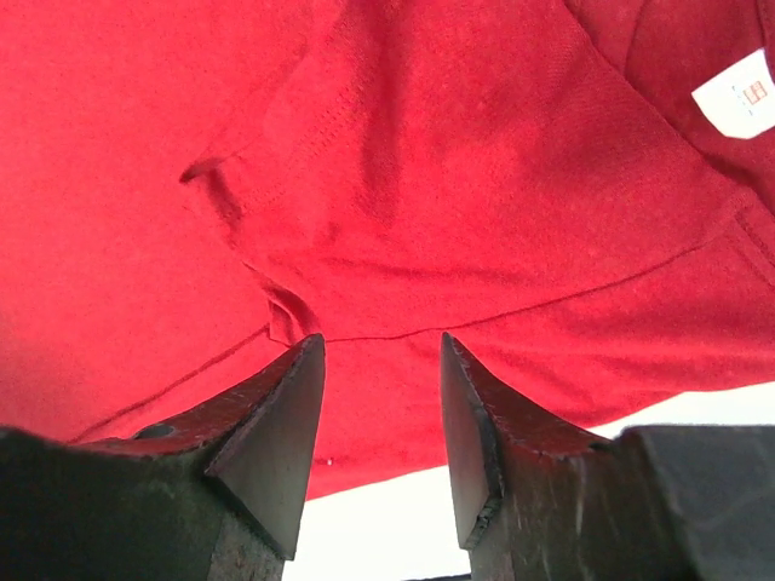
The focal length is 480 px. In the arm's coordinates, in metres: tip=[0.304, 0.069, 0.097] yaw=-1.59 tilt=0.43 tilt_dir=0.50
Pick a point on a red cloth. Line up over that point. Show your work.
Red cloth: pixel (491, 174)
Where the gripper would land: (426, 246)
Error right in the image ~ 0.026 m
Error up in the image ~ 0.035 m
Image right, in the arm's axes = (cos(yaw), sin(yaw)) = (cos(-1.59), sin(-1.59)) = (-0.019, -1.000)
Image up, in the arm's axes = (-sin(yaw), cos(yaw)) = (1.000, -0.019)
Move = error right * image right + error up * image up = 0.026 * (-0.019, -1.000) + 0.035 * (1.000, -0.019) = (0.035, -0.027) m
Goal = tip + move = (0.304, 0.069) + (0.035, -0.027) = (0.339, 0.042) m
Distance to move = sqrt(0.035**2 + (-0.027)**2) = 0.044 m
Lined up to begin with (within 0.02 m)? 0.044 >= 0.02, so no
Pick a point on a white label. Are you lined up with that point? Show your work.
White label: pixel (735, 99)
Where the gripper would land: (426, 246)
Error right in the image ~ 0.108 m
Error up in the image ~ 0.066 m
Image right, in the arm's axes = (cos(yaw), sin(yaw)) = (cos(-1.59), sin(-1.59)) = (-0.019, -1.000)
Image up, in the arm's axes = (-sin(yaw), cos(yaw)) = (1.000, -0.019)
Move = error right * image right + error up * image up = 0.108 * (-0.019, -1.000) + 0.066 * (1.000, -0.019) = (0.064, -0.109) m
Goal = tip + move = (0.304, 0.069) + (0.064, -0.109) = (0.368, -0.040) m
Distance to move = sqrt(0.064**2 + (-0.109)**2) = 0.126 m
Lined up (within 0.02 m)? 0.126 >= 0.02, so no
